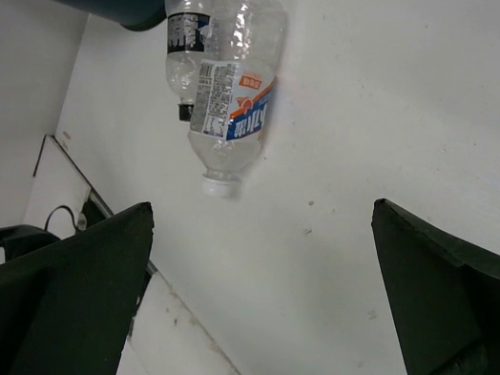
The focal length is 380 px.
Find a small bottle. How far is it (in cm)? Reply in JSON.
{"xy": [245, 37], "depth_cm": 33.9}
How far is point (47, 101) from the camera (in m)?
0.68
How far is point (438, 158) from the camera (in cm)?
28.4
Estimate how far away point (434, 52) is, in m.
0.29
